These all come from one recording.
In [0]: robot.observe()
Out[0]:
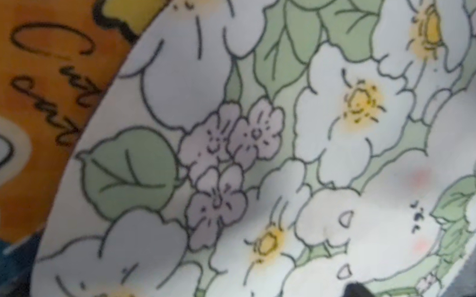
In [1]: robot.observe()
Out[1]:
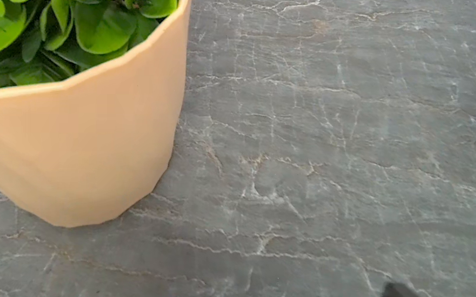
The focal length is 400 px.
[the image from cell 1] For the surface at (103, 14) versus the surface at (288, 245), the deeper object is the surface at (288, 245).
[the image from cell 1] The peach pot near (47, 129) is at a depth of 0.132 meters.
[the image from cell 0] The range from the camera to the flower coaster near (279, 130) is 0.109 meters.
